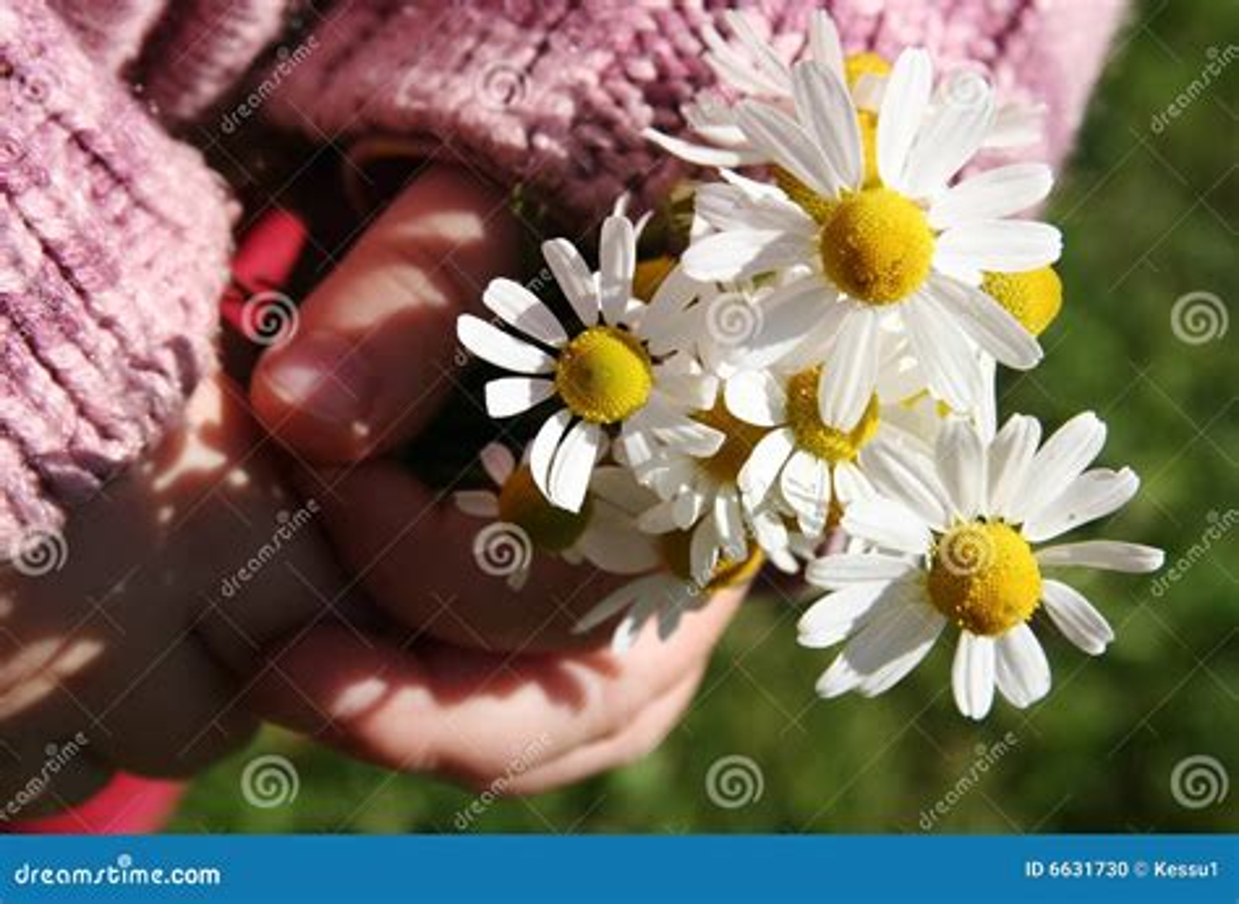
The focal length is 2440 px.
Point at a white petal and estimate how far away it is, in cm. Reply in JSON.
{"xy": [903, 113], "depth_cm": 24.7}
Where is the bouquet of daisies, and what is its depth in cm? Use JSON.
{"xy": [814, 380], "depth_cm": 25.5}
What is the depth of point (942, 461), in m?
0.25
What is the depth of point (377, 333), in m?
0.29
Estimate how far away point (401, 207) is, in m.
0.30
